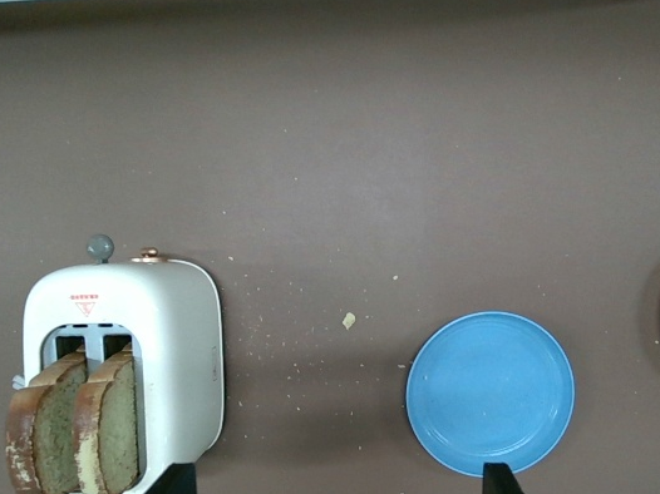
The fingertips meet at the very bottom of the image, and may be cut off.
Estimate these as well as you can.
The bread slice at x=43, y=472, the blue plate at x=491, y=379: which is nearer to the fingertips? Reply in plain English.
The answer is the bread slice.
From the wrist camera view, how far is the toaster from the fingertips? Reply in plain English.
It measures 0.319 metres.
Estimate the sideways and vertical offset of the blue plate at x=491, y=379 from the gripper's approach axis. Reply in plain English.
To line the gripper up with the blue plate at x=491, y=379 in its own frame, it should move 0.153 metres right and 0.081 metres down.
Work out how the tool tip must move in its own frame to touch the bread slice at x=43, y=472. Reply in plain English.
Shift 0.239 metres left, 0.093 metres down and 0.193 metres forward.
